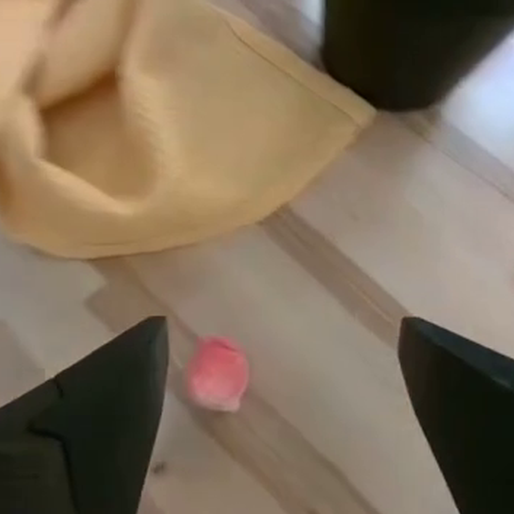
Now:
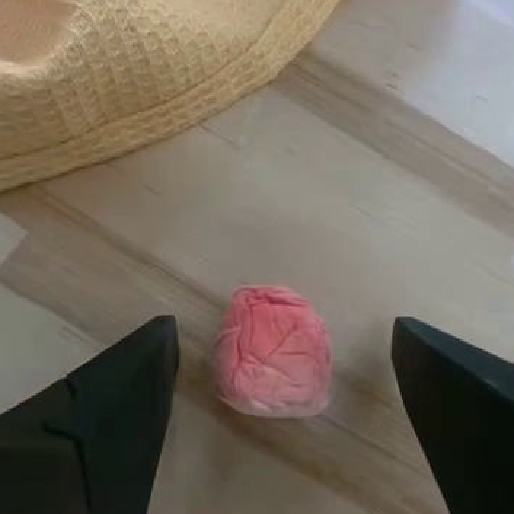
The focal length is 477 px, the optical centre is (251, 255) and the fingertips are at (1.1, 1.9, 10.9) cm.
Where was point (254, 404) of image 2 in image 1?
[200, 398]
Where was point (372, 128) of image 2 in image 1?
[311, 260]
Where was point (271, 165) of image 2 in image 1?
[247, 270]
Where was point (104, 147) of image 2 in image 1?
[154, 246]
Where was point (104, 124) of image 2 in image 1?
[157, 235]
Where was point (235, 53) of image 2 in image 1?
[234, 208]
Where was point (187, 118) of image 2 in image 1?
[204, 237]
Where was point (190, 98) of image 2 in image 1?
[206, 228]
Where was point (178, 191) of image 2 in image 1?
[191, 275]
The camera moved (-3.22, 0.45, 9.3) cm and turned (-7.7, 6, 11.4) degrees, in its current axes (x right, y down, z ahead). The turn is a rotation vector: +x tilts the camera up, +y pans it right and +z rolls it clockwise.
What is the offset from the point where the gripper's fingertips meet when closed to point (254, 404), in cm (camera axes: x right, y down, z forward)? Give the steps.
Match in image 1: (200, 398)
Lens distortion: small
Without the rotation = (200, 398) rotated by (7.7, -6, -11.4) degrees = (174, 344)
Shift in x = 174 - 254 = -80 px
Pixels from centre = 174 - 251 = -77 px
Depth = (focal length · move right - pixels from centre · move ahead) / shift = (477 · (-3.22) - (-77) · 9.3) / (-80) = (-1535.94 - (-716.1)) / (-80) = -819.84 / (-80) = 10.2 cm
Right of the camera = (x - centre x) · depth / focal length = (254 - 251) · 10.2 / 477 = 0.1 cm
Down from the camera = (y - centre y) · depth / focal length = (404 - 255) · 10.2 / 477 = 3.2 cm
From the fingertips = (right, down, depth) - fingertips = (0.1, 3.2, 10.2) - (1.1, 1.9, 10.9) = (-1.0, 1.3, -0.7) cm
If I closed now, would that point be between the fingertips? maybe
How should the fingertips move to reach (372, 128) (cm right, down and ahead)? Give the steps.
Match in image 1: (311, 260)
Lens distortion: small
Without the rotation = (311, 260) rotated by (7.7, -6, -11.4) degrees = (255, 189)
Shift in x = 255 - 372 = -117 px
Pixels from centre = 255 - 251 = 4 px
Depth = (focal length · move right - pixels from centre · move ahead) / shift = (477 · (-3.22) - 4 · 9.3) / (-117) = (-1535.94 - 37.2) / (-117) = -1573.14 / (-117) = 13.4 cm
Right of the camera = (x - centre x) · depth / focal length = (372 - 251) · 13.4 / 477 = 3.4 cm
Down from the camera = (y - centre y) · depth / focal length = (128 - 255) · 13.4 / 477 = -3.6 cm
From the fingertips = (right, down, depth) - fingertips = (3.4, -3.6, 13.4) - (1.1, 1.9, 10.9) = (2.3, -5.5, 2.5) cm
If I closed now, would that point be between the fingertips? no
